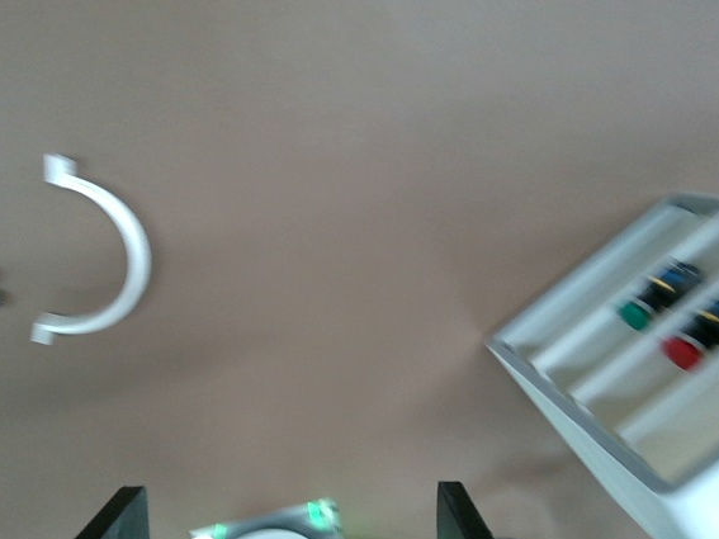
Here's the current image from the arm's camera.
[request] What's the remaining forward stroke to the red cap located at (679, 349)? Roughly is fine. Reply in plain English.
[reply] Ignoring sideways offset, the red cap located at (679, 349) is ahead of the fingertips along the gripper's pointing direction by 28 centimeters.
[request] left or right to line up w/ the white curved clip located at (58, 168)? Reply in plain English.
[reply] The side of the gripper that the white curved clip located at (58, 168) is on is the left.
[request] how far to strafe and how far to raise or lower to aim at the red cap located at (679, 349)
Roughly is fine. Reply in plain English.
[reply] The in-plane displacement between the gripper axis and the red cap located at (679, 349) amounts to 33 centimeters right and 0 centimeters up.
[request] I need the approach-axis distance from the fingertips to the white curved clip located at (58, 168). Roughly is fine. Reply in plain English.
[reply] The white curved clip located at (58, 168) lies ahead of the gripper tips, along the gripper axis, by 32 centimeters.
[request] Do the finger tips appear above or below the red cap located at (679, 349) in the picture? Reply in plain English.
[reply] The finger tips appear below the red cap located at (679, 349) in the picture.
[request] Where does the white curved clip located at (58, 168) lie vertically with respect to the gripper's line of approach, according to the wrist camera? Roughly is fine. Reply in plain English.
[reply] In the wrist camera image, the vertical offset of the white curved clip located at (58, 168) from the gripper's pointing line is 17 centimeters up.
